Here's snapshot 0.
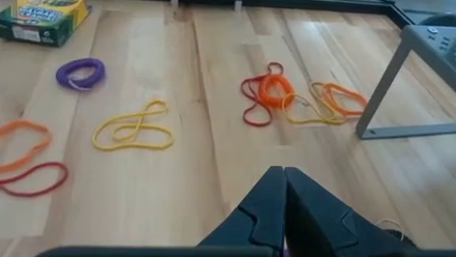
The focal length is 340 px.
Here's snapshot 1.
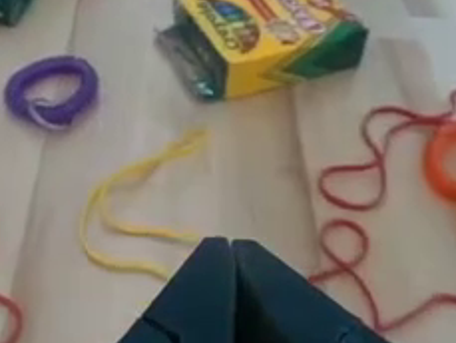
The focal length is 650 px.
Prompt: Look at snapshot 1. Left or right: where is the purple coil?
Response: Left

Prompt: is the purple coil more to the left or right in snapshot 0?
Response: Left

